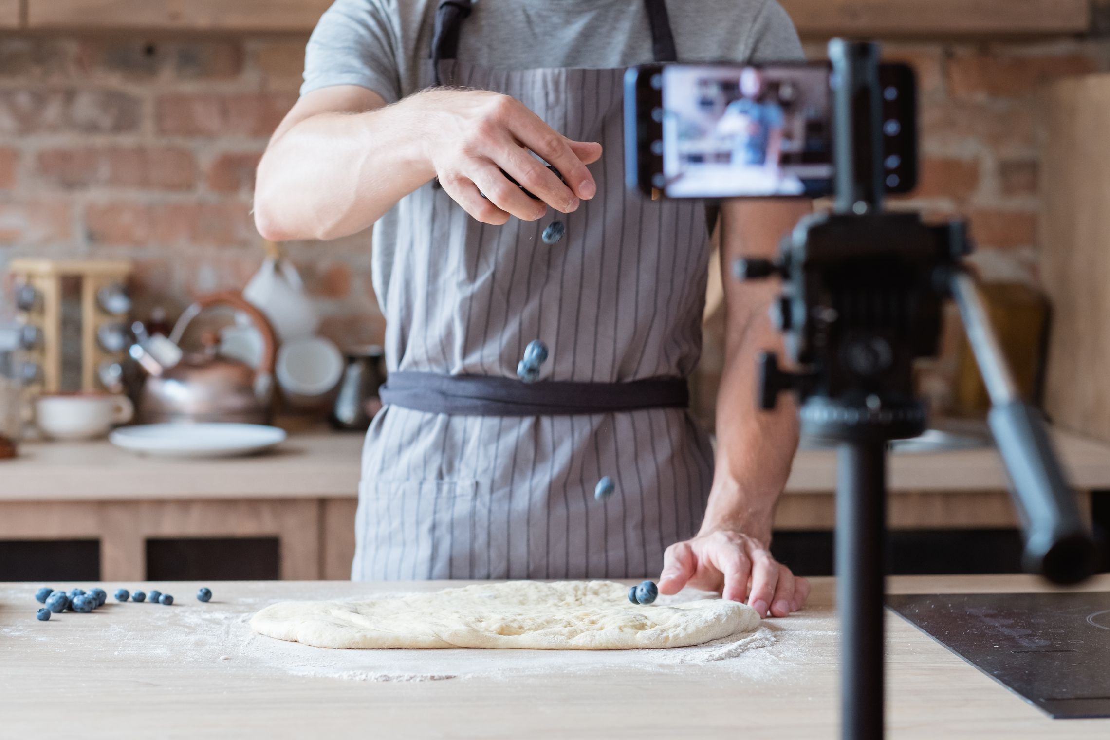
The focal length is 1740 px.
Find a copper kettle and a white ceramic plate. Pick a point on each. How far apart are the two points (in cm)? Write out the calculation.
Copper kettle: pixel (205, 373), depth ≈ 237.4 cm
White ceramic plate: pixel (196, 439), depth ≈ 224.9 cm
Offset across the image ≈ 8.7 cm
Depth offset = 237.4 − 224.9 = 12.5 cm
Total distance = √(offset across the image² + depth offset²) = √(8.7² + 12.5²) = 15.2 cm
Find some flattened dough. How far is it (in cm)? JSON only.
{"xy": [504, 620], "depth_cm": 138.3}
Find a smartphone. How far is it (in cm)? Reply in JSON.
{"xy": [751, 129], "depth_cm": 106.3}
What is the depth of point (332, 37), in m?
1.724
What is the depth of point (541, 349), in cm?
167.8
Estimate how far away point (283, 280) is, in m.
2.548
